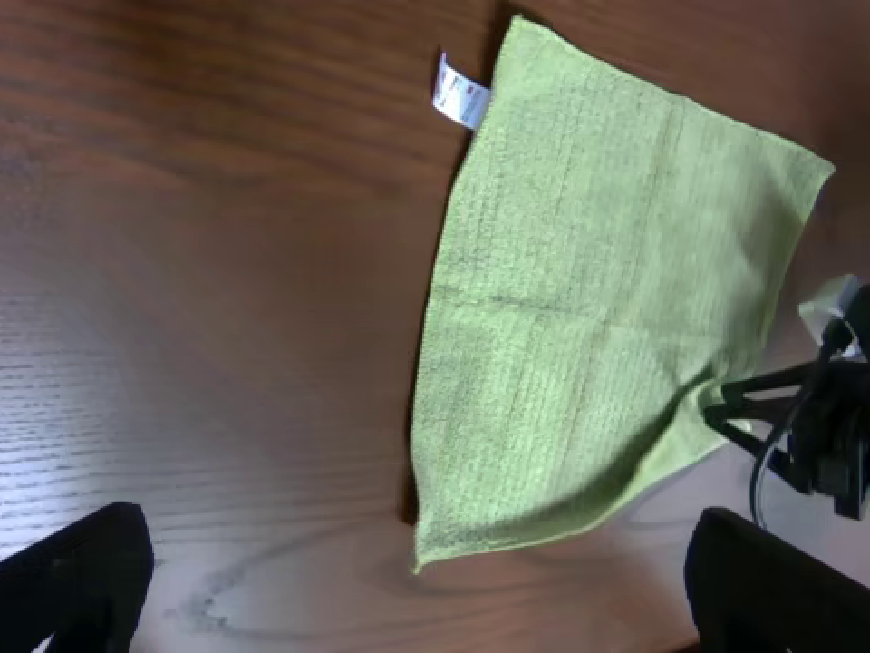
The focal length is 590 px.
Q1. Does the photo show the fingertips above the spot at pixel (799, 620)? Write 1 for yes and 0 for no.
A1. 1

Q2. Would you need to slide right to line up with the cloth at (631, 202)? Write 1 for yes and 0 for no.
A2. 1

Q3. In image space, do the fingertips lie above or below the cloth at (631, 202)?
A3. below

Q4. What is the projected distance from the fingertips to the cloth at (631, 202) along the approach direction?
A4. 30.4 centimeters

